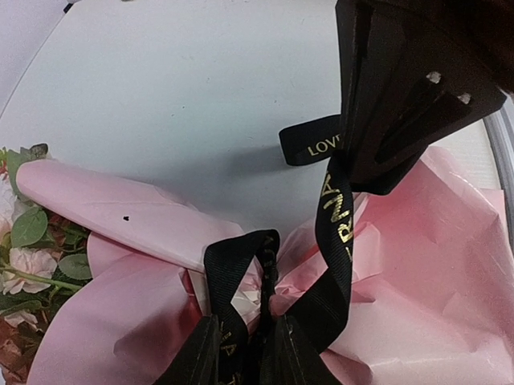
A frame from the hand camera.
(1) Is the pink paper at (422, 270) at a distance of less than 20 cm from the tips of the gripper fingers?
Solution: Yes.
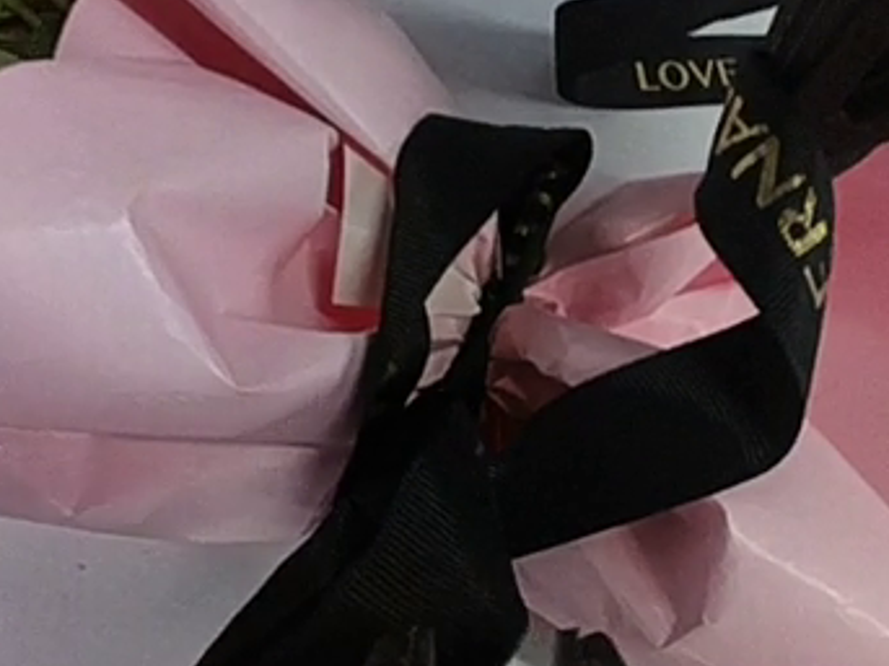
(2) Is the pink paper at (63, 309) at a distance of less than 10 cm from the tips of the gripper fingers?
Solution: Yes.
